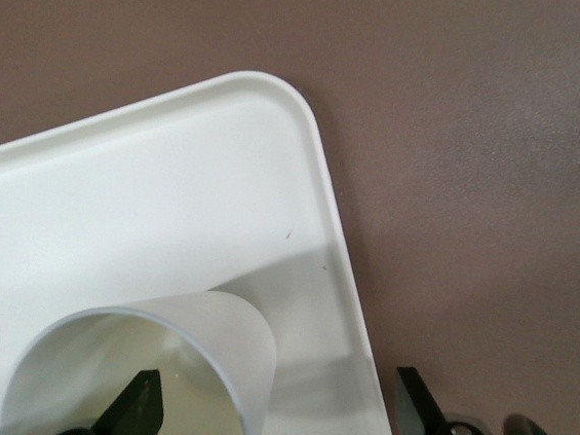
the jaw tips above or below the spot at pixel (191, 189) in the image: below
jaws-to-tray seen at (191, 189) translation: 4.3 cm left; 7.5 cm up; 3.5 cm forward
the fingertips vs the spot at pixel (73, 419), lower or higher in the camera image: higher
